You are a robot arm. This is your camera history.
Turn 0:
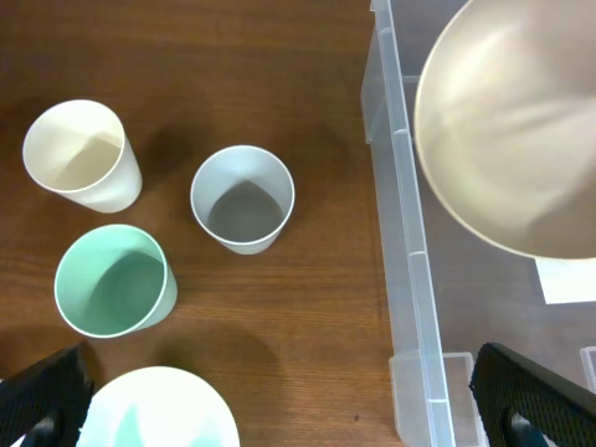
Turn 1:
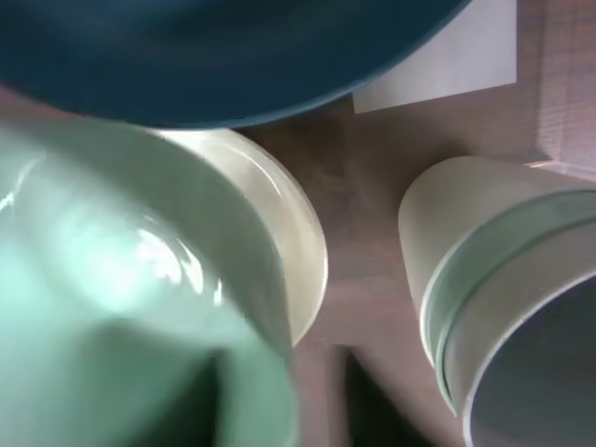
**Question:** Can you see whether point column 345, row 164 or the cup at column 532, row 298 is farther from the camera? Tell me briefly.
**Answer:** Point column 345, row 164, I'd say.

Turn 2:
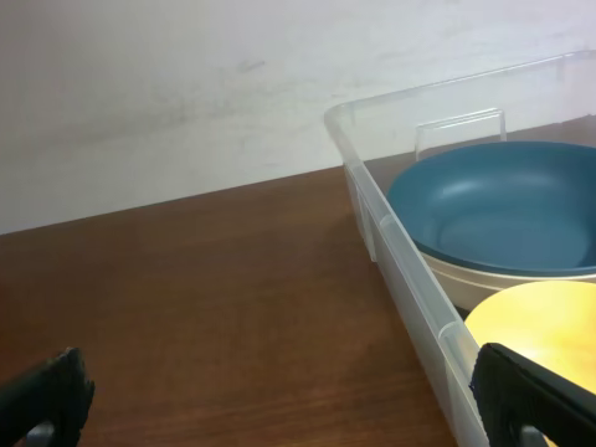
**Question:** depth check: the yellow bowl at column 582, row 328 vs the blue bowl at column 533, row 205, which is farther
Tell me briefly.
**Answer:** I'd go with the blue bowl.

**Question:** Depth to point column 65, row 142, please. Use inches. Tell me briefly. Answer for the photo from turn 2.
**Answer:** That's 23.1 inches.

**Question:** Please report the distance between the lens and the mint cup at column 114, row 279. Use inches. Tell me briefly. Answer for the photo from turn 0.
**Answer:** It's roughly 13.4 inches from the lens.

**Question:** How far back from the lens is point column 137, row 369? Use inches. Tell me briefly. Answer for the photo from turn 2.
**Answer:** 13.3 inches.

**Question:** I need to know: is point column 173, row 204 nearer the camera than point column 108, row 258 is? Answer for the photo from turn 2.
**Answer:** No.

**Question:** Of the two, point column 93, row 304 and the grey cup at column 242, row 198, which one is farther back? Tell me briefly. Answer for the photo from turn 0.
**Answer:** The grey cup at column 242, row 198 is farther.

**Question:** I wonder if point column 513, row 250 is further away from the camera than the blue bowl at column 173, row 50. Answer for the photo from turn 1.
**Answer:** No.

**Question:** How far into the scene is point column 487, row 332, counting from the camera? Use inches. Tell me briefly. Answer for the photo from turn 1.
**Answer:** The depth is 3.6 inches.

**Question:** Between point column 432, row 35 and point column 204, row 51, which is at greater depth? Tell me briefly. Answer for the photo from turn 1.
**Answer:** Point column 204, row 51 is further.

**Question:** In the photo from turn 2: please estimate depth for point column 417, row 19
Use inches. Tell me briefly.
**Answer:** Point column 417, row 19 sits about 21.1 inches away.

